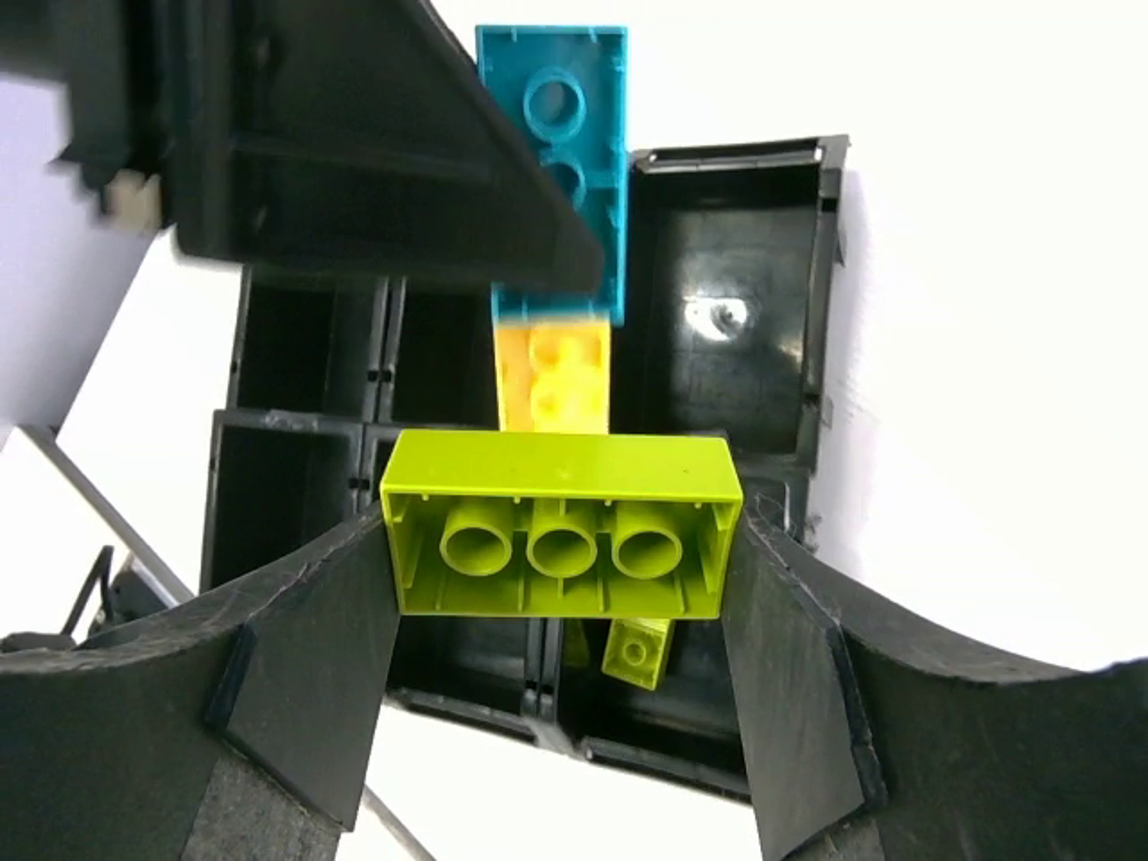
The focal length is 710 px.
Q1. Length of the lime green brick at (508,524), in inches? Number only.
A1. 2.5

Q2. Quick check: width of the lime green brick at (508,524), in inches? Number only.
A2. 1.4

Q3. I'd like the distance from the camera to the lime green brick at (508,524). [inches] Number only.
A3. 5.1

Q4. Any idea how far the lime green brick at (508,524) is from the blue brick at (556,79), in inches? Number only.
A4. 3.7

Q5. How far into the scene is the blue brick at (556,79), counting from the camera, in inches? Number only.
A5. 5.8

